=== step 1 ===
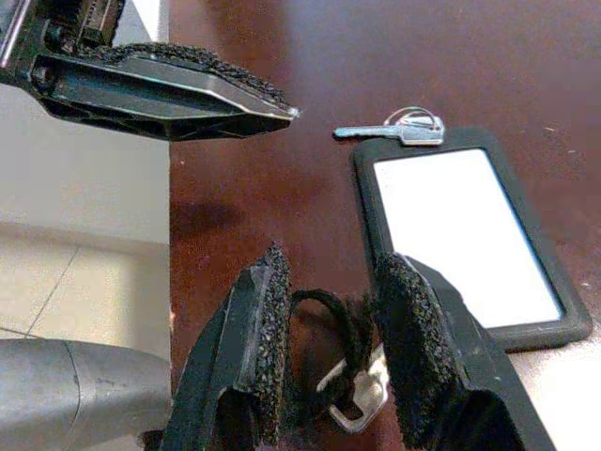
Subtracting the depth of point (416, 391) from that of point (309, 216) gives 3.5 inches.
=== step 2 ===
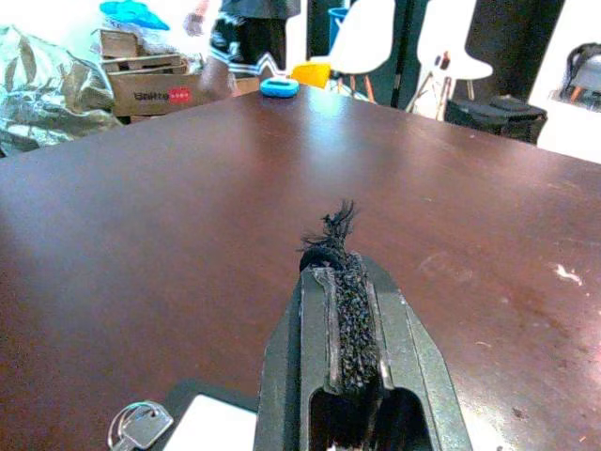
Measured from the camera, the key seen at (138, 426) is 7.7 inches away.
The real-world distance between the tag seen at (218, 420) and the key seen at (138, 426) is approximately 1.6 inches.
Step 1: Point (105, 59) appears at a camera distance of 4.3 inches.
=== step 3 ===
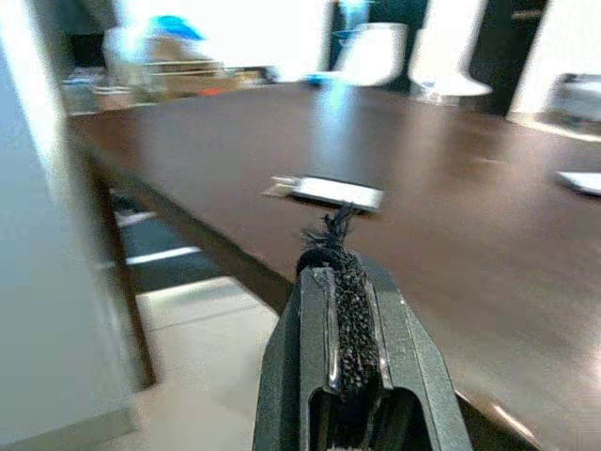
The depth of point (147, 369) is 35.5 inches.
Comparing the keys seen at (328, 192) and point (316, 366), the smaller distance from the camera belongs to point (316, 366).
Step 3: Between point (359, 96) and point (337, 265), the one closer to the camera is point (337, 265).
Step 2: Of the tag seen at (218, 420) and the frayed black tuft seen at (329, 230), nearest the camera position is the frayed black tuft.
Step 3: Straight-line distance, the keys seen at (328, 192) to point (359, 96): 22.2 inches.
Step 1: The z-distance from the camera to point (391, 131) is 7.2 inches.
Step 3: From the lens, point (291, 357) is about 2.8 inches away.
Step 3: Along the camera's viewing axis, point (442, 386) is 2.6 inches out.
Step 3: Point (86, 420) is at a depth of 30.2 inches.
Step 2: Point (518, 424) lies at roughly 7.8 inches from the camera.
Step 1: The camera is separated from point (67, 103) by 4.6 inches.
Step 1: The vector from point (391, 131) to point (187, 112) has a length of 4.1 inches.
